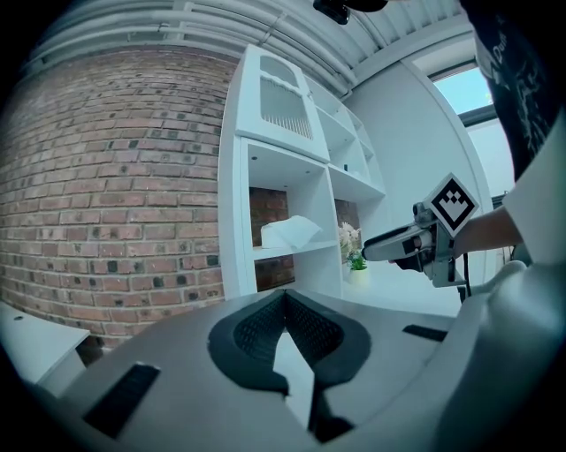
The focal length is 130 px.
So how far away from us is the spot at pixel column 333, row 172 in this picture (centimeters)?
Looks like 46.4 centimeters.
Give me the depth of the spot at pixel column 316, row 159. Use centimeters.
It's roughly 37.5 centimeters from the lens.
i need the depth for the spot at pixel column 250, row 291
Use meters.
About 0.220 meters from the camera.
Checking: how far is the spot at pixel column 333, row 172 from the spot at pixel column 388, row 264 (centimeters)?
That's roughly 83.4 centimeters.
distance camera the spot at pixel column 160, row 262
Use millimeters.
Estimated at 351 millimeters.
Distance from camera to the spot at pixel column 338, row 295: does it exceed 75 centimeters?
no
